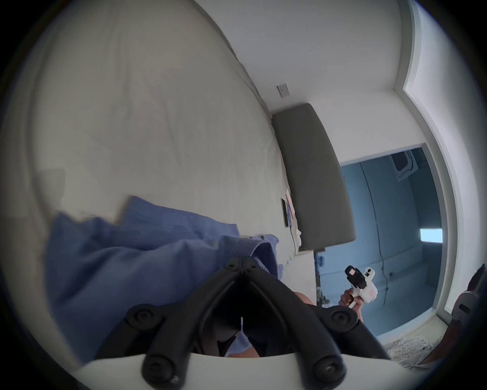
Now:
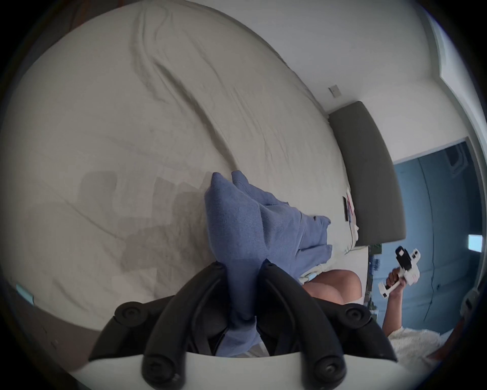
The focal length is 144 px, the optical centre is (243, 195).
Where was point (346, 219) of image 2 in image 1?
[286, 224]
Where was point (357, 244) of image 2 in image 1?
[300, 250]
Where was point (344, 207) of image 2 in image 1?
[283, 210]
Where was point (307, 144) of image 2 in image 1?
[232, 123]
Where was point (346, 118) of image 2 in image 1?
[290, 119]
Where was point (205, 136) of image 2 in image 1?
out of view
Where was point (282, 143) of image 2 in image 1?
[175, 101]
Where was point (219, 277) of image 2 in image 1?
on the gripper
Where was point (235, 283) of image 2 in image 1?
moved
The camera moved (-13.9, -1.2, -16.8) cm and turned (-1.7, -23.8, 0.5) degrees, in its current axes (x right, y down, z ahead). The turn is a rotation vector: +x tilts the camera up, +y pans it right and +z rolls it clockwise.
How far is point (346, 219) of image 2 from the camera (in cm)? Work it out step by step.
Same point in image 1: (286, 224)
Lens distortion: too large to triangulate
Depth by eye ≈ 77.6 cm
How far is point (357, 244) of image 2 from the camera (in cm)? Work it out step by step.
Same point in image 1: (300, 250)
Lens distortion: too large to triangulate
Depth by eye ≈ 96.1 cm
